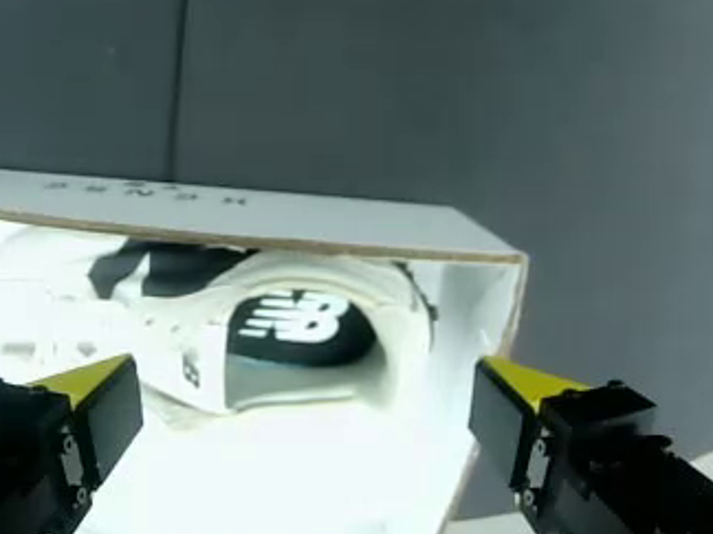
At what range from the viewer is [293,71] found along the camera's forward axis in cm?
25.8

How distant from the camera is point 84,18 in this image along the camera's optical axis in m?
0.23

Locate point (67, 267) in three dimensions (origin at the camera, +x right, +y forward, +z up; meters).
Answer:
(-0.157, 0.220, -0.005)

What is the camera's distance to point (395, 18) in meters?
0.25

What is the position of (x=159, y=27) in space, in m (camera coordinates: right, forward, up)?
(-0.119, 0.237, 0.144)

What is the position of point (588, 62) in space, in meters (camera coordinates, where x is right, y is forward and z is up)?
(0.170, 0.278, 0.137)

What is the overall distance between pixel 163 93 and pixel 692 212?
428 millimetres

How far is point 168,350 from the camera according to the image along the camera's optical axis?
0.644ft

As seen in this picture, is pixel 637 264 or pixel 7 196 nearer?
pixel 7 196

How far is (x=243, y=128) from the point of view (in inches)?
10.45

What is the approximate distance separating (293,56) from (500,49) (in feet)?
0.44

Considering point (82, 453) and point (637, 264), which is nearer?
point (82, 453)

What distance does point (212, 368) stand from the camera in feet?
0.64

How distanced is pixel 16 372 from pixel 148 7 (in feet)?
0.79

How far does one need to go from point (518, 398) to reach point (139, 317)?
0.564 feet

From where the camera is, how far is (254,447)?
337 mm

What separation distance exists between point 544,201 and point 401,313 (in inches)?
6.37

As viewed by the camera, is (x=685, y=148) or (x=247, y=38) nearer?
(x=247, y=38)

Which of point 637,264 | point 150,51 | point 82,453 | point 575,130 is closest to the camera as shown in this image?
point 82,453

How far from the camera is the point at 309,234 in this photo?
20.3 centimetres

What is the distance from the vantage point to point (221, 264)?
212 mm

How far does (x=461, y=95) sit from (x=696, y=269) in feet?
0.95

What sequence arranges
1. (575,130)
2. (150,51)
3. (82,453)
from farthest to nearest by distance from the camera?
(575,130)
(150,51)
(82,453)
